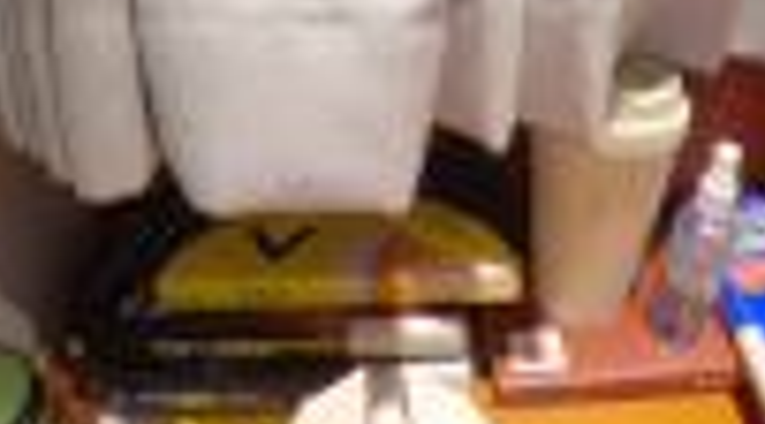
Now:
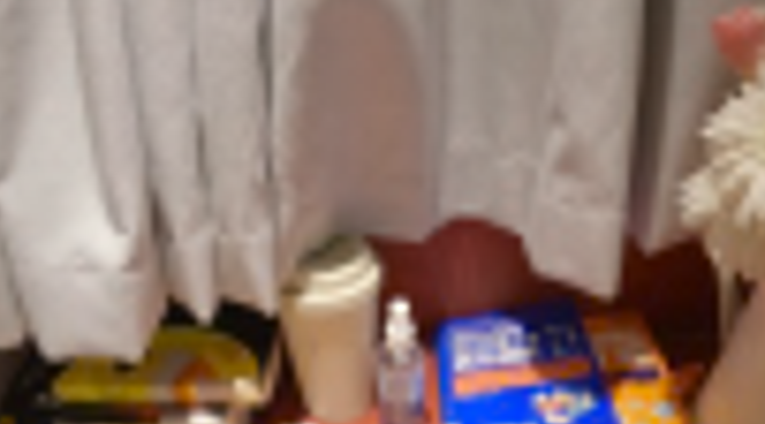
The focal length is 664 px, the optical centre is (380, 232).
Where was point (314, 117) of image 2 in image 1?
out of view
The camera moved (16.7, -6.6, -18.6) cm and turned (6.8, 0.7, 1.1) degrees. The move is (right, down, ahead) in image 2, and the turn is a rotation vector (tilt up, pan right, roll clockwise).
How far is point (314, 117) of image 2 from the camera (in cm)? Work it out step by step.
In image 1: out of view, so can't triangulate
Estimated depth ≈ 43.4 cm
